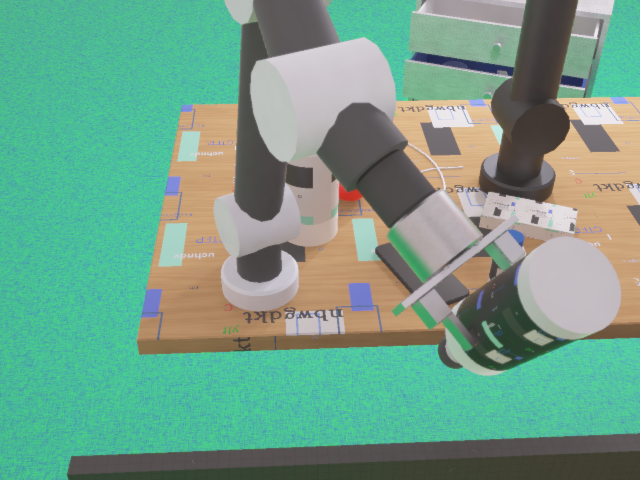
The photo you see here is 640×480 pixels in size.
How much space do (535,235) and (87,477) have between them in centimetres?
73.6

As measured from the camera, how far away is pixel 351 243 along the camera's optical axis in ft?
3.697

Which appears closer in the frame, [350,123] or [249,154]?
[350,123]

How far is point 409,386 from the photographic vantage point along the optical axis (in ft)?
6.658

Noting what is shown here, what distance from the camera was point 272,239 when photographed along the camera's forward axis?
3.131 feet

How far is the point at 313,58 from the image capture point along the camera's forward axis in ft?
1.842

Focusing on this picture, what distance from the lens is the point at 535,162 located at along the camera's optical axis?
1.189 m

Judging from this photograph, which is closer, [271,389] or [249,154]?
[249,154]

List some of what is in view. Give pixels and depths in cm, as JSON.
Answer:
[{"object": "bottle", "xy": [535, 307], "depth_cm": 46.5}]

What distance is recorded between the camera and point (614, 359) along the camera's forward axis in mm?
2116

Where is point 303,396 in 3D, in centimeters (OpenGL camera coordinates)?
(-4.4, -41.5, -199.8)

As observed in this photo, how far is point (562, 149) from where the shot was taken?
1.352 metres

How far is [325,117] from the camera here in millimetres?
556

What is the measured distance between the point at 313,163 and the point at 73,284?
1539mm

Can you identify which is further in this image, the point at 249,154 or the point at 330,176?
the point at 330,176

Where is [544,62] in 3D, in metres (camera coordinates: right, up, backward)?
(0.323, 0.255, -1.084)

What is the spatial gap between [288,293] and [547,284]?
22.43 inches

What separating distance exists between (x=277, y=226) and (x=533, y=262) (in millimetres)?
510
